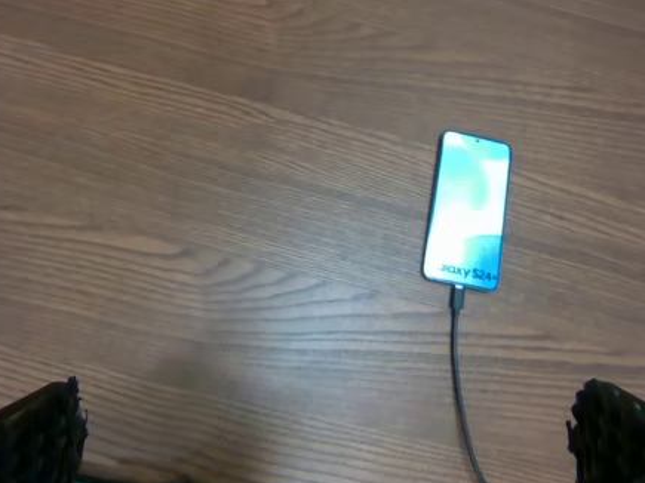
The spot at pixel column 6, row 297 and the spot at pixel column 187, row 88: which is further from the camera?
(A) the spot at pixel column 187, row 88 (B) the spot at pixel column 6, row 297
(A)
Report the depth value at the spot at pixel column 52, row 454.
(A) 0.083 m (B) 0.146 m
(A)
For this image, determine the depth of the spot at pixel column 604, row 215.
(A) 0.510 m (B) 0.940 m (C) 1.733 m
(A)
what is distance of the spot at pixel column 332, row 104 to the camera
(A) 1.447 m (B) 0.495 m (C) 0.708 m (D) 1.012 m
(B)
In this picture, how far from the camera is the spot at pixel column 452, row 460?
(A) 0.223 m (B) 0.436 m
(B)
